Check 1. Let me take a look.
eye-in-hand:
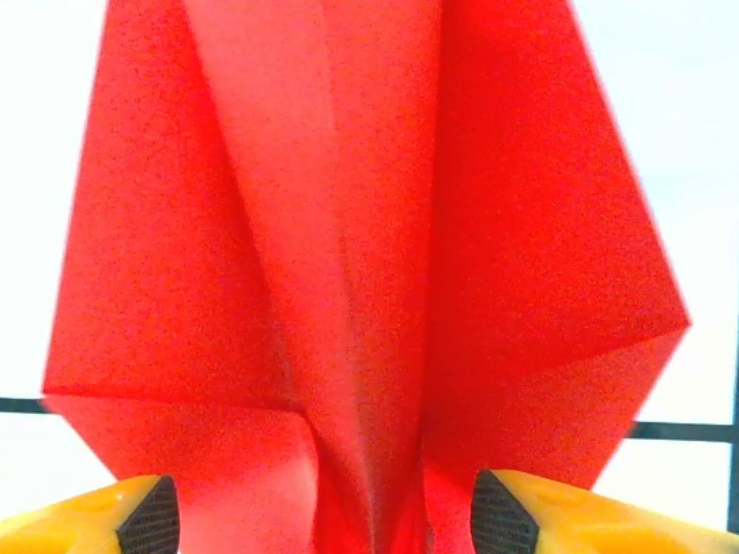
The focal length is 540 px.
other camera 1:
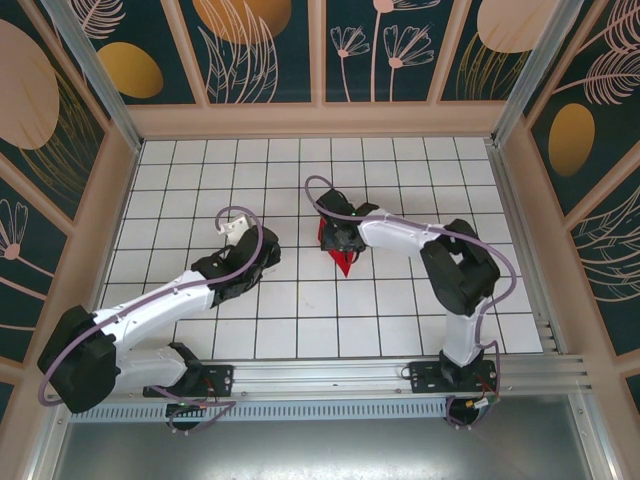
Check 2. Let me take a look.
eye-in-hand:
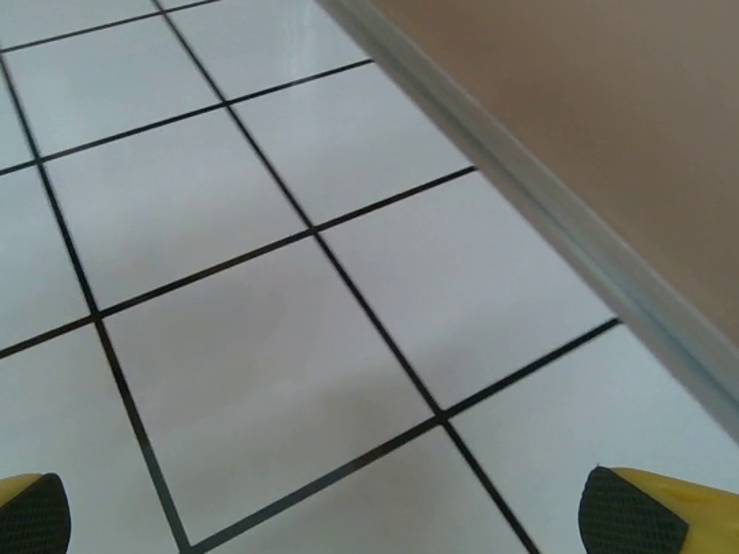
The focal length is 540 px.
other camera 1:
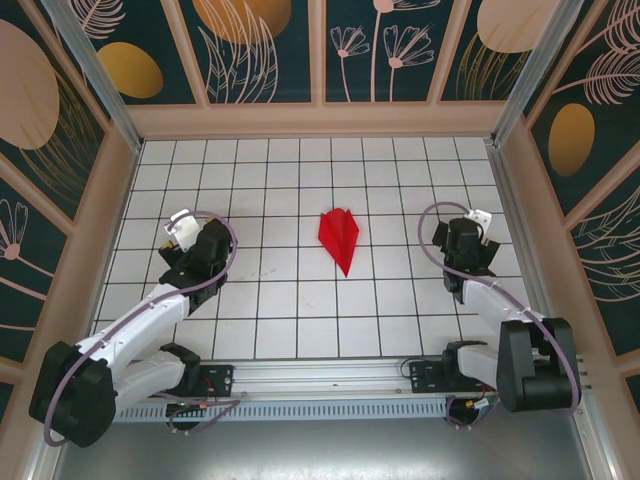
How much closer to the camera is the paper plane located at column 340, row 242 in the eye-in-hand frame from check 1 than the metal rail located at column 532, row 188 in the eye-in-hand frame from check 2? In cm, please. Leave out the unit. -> 18.8
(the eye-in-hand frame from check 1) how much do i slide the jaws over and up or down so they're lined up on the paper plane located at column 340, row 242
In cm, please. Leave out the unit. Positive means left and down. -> -0.2, -4.5
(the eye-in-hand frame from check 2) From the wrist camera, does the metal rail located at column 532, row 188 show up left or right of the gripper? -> right
